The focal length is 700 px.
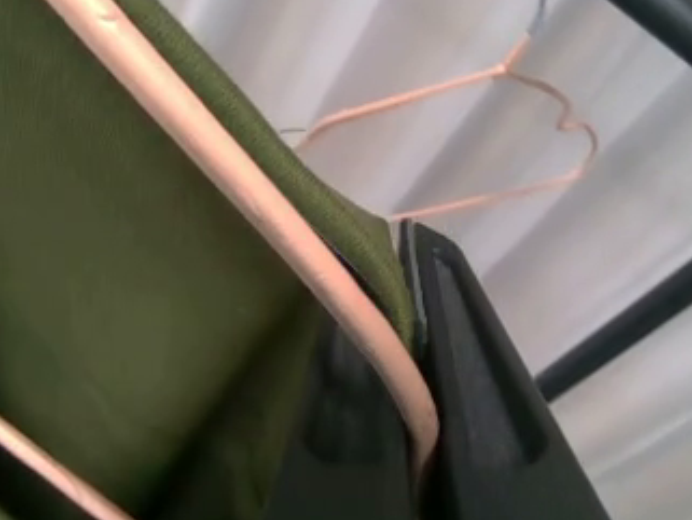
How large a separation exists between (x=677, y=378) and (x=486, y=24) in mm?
647

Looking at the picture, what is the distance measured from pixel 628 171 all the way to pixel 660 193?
0.06 meters

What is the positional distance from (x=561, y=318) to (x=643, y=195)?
26.4 centimetres

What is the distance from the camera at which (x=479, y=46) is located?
977 mm

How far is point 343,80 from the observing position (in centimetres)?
108.8

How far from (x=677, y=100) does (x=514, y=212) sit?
0.923 ft

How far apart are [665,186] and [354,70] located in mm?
483

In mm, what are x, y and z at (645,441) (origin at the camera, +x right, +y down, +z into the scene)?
(526, 319, 1228)

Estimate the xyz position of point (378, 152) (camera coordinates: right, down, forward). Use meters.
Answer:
(0.051, -0.174, 1.132)

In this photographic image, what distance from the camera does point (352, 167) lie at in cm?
116.8

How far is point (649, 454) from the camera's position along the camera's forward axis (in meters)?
1.24

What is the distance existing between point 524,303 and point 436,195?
0.801 feet

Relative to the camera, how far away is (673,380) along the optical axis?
45.07 inches

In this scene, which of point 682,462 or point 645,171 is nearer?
point 645,171

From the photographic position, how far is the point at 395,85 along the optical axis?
3.459 feet

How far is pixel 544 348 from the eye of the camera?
1213 mm

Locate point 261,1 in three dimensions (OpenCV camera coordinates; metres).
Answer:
(-0.130, -0.396, 1.070)

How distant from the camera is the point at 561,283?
3.740 feet

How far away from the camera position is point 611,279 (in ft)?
3.62
